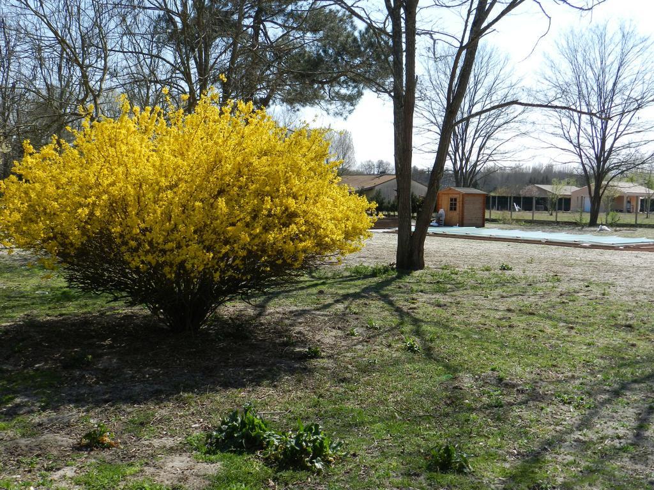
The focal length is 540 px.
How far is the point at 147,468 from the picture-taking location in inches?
110

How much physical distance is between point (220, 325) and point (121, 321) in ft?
3.69

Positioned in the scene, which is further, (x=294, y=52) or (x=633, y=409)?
(x=294, y=52)

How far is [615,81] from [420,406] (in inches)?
1141

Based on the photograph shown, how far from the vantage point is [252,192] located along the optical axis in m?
4.69

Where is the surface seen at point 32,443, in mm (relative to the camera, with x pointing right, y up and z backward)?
(-1651, -1117, -3041)

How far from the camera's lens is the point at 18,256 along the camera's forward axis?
1177 cm

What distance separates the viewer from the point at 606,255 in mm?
14406

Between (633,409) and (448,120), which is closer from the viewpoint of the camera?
(633,409)

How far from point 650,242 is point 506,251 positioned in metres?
7.26

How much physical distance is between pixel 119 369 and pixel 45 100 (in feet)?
31.8

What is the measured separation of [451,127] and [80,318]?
289 inches

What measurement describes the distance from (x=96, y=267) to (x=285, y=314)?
2450 mm

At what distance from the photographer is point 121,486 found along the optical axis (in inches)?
102

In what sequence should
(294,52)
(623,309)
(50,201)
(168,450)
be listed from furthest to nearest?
(294,52)
(623,309)
(50,201)
(168,450)

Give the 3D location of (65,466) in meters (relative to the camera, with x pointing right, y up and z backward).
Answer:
(-1.35, -1.14, -2.79)

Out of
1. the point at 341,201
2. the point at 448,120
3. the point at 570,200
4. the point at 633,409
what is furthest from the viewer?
the point at 570,200

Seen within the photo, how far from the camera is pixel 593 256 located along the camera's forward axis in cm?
1394

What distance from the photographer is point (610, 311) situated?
6.91 meters

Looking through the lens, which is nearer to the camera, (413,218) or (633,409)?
(633,409)

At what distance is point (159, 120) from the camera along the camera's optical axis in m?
5.29

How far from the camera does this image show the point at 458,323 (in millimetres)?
6191

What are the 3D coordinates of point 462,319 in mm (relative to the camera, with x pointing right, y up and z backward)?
(1592, -880, -6352)
